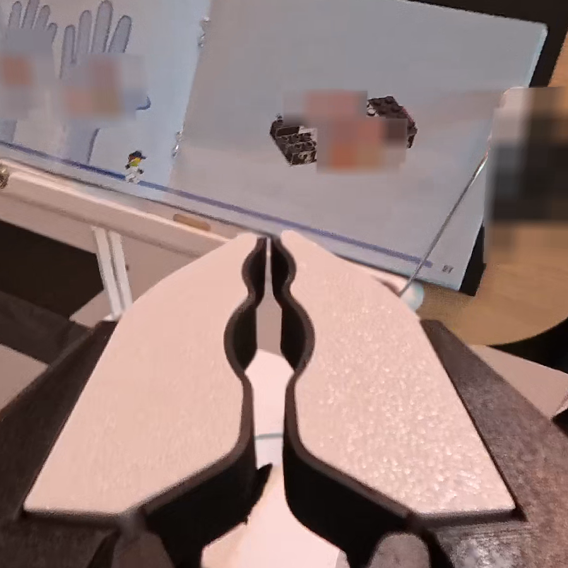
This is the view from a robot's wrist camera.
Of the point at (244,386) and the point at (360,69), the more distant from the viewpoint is the point at (360,69).
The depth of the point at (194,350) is 89 mm.
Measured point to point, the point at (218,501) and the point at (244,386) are 18 mm apart.
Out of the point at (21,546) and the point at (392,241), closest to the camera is the point at (21,546).
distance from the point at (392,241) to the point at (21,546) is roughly 175 mm
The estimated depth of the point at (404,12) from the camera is 200 mm.
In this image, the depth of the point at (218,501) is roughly 71 mm.
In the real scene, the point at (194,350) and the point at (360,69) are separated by 161 mm, point to point.
